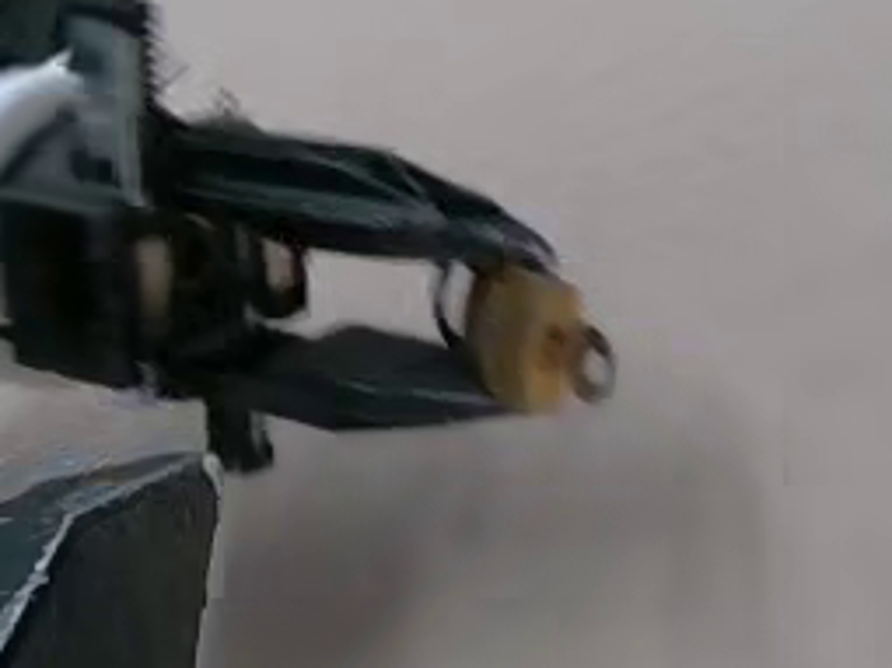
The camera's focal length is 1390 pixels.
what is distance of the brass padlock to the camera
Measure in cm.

25.6 cm

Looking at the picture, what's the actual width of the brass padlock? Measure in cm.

2.4 cm

